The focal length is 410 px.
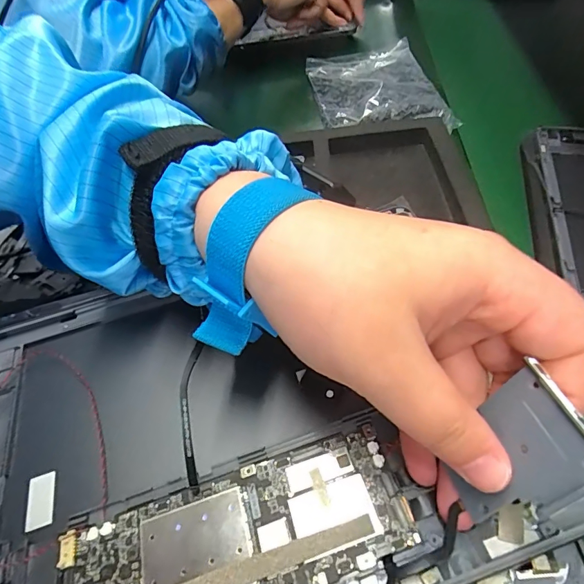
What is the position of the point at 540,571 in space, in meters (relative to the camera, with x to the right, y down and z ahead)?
(0.092, 0.104, 0.154)

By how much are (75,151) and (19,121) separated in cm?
4.5

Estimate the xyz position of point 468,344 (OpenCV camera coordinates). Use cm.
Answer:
(6.2, 1.8, 14.4)

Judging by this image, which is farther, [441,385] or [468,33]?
[468,33]

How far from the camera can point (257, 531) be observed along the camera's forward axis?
0.151 meters

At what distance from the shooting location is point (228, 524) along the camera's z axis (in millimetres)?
154

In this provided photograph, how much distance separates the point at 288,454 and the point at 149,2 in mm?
479

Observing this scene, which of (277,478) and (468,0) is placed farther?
(468,0)

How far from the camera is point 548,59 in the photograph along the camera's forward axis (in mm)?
688

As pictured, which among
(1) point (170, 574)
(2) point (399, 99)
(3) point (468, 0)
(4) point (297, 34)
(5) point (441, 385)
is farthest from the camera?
(3) point (468, 0)

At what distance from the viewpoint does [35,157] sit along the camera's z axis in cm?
20.2

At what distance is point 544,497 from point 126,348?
191 millimetres

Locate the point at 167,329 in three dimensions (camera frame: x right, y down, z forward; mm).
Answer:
(-66, 19, 219)

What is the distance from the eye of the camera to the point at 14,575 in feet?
0.508

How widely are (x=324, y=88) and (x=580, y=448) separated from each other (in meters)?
0.526

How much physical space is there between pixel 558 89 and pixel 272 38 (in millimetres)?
545

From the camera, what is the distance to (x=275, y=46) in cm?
59.5

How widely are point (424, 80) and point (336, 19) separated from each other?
0.595ft

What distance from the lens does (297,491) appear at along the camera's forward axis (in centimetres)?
15.8

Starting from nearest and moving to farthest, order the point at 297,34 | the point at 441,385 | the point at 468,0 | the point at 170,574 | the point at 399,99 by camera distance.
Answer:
the point at 441,385 < the point at 170,574 < the point at 399,99 < the point at 297,34 < the point at 468,0

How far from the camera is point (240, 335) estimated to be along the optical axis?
15.3cm

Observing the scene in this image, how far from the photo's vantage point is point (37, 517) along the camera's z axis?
0.547 feet

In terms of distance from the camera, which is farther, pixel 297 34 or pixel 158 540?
pixel 297 34
